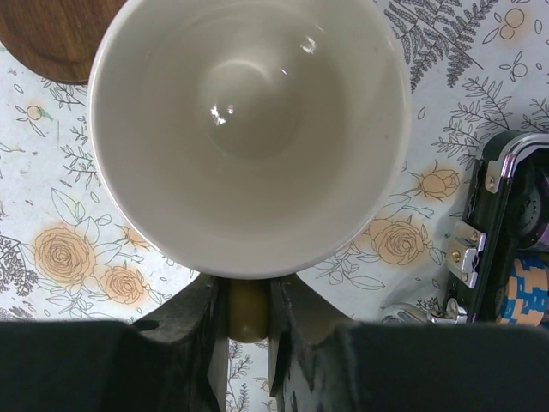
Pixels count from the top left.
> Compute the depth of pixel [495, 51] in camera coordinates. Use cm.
Its depth is about 18.7 cm.
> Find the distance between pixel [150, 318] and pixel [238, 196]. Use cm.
They're about 5.4 cm apart.
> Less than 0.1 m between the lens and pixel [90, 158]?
no
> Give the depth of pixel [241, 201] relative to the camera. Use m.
Estimated at 0.120 m.
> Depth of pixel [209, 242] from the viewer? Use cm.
I'd estimate 10.3 cm.
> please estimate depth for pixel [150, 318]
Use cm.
The depth is 7.7 cm.
